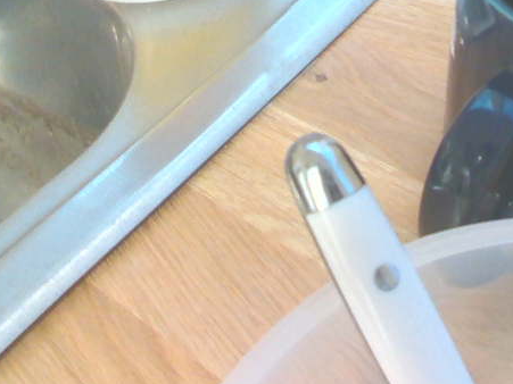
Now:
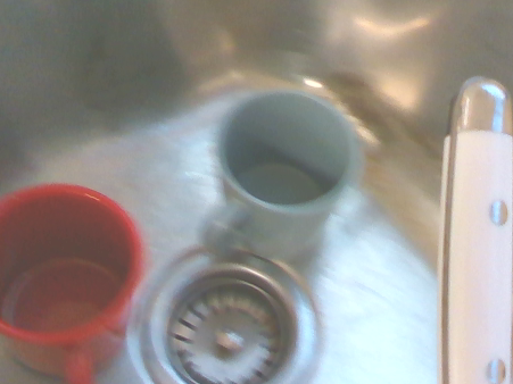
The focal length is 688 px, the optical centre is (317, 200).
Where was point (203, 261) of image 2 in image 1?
out of view
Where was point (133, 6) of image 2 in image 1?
out of view
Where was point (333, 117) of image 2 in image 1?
out of view
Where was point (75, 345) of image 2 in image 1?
out of view
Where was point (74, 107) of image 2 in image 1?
out of view
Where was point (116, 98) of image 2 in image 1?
out of view
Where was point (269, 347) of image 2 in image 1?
out of view
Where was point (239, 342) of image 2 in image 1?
out of view
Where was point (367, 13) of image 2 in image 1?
out of view
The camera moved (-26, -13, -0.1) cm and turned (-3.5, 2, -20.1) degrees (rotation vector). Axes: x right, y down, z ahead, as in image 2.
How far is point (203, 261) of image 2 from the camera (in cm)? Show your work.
In image 1: out of view, so can't triangulate
Depth by eye ≈ 46.7 cm
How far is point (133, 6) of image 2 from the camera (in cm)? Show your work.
In image 1: out of view, so can't triangulate
Depth by eye ≈ 45.6 cm
